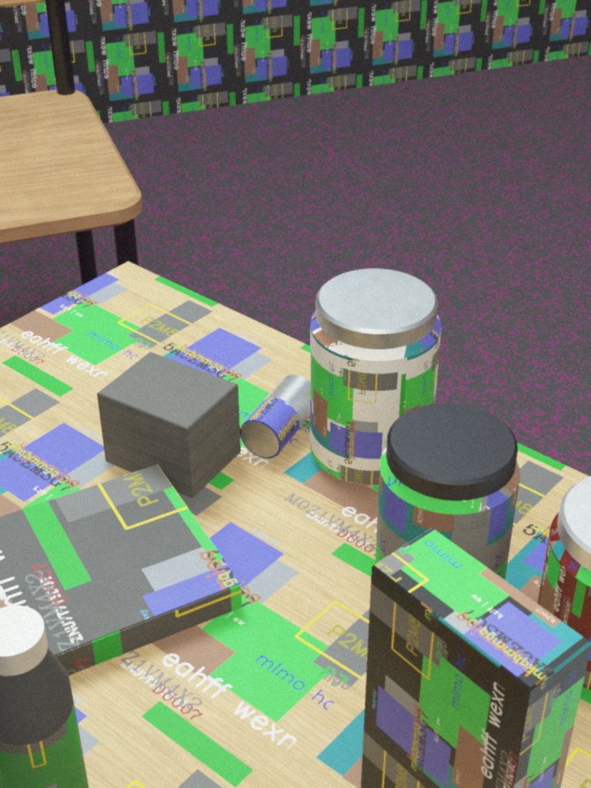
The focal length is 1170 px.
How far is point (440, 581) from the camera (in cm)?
50.1
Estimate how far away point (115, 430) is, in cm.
80.1
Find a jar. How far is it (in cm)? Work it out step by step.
Position in the image: (368, 366)
Opposite edges: (373, 485), (377, 269)
Size in the image = √((377 − 373)² + (485 − 269)²) = 216 px
Real size ≈ 14.6 cm
Depth = focal length × real size / size in the image = 1170 × 14.6 / 216 = 79.1 cm
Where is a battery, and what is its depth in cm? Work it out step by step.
Position in the image: (277, 417)
Opposite edges: (262, 401), (296, 431)
Size in the image = √((296 − 262)² + (431 − 401)²) = 45 px
Real size ≈ 3.2 cm
Depth = focal length × real size / size in the image = 1170 × 3.2 / 45 = 83.2 cm
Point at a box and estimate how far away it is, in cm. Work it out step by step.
Position in the image: (171, 422)
Opposite edges: (98, 391), (240, 452)
Size in the image = √((240 − 98)² + (452 − 391)²) = 155 px
Real size ≈ 11.0 cm
Depth = focal length × real size / size in the image = 1170 × 11.0 / 155 = 83.0 cm
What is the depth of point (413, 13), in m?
2.95
